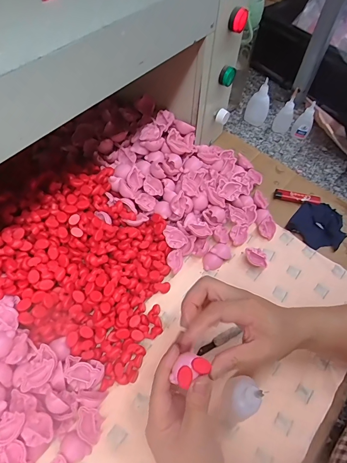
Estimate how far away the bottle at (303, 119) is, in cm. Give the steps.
Endpoints: (315, 101), (294, 137)
Actual size ≈ 8.2 cm
Apparent size = √((315 − 294)² + (137 − 101)²) = 42 px
Focal length ≈ 310 px
Distance = focal length × actual size ÷ apparent size = 310 × 8.2 ÷ 42 = 60.5 cm
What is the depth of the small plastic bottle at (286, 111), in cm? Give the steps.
Endpoints: (297, 87), (277, 132)
Actual size ≈ 9.9 cm
Apparent size = √((297 − 277)² + (132 − 87)²) = 49 px
Distance = focal length × actual size ÷ apparent size = 310 × 9.9 ÷ 49 = 62.6 cm
